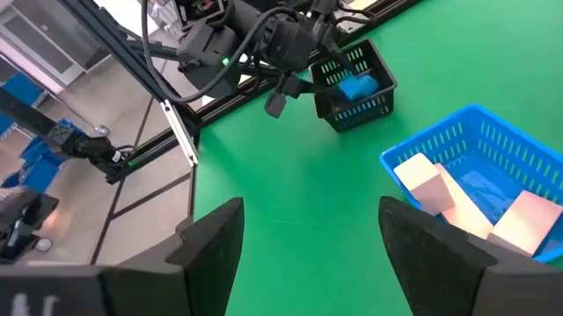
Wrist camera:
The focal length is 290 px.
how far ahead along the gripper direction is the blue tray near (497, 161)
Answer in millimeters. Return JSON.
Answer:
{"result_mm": 163}
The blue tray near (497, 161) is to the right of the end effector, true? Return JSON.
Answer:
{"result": true}
